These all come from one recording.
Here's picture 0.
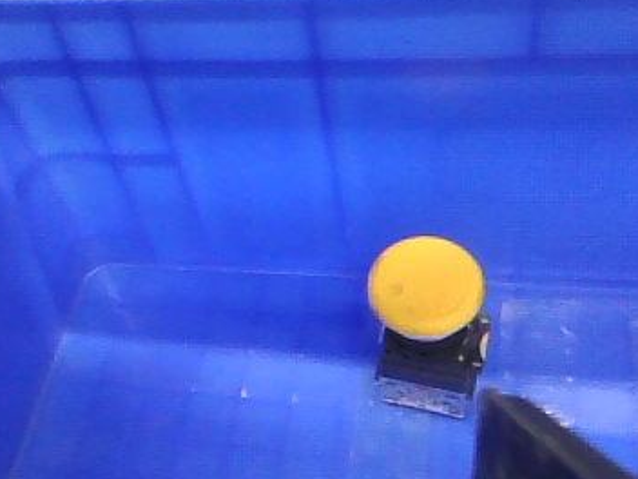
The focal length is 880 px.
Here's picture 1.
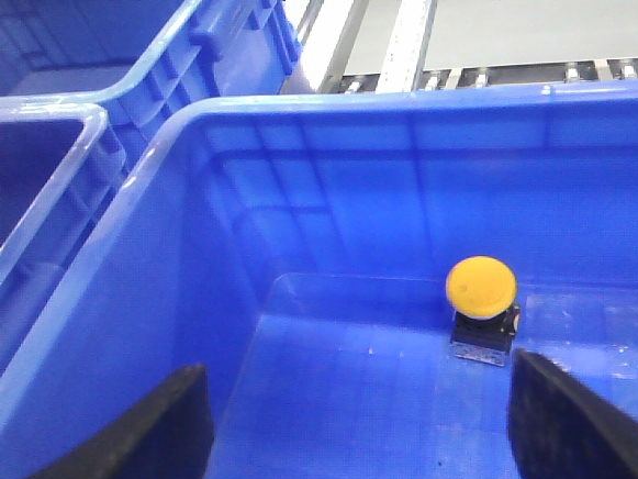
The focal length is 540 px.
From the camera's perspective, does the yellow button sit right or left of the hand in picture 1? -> Right.
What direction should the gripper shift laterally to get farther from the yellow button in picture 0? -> Left.
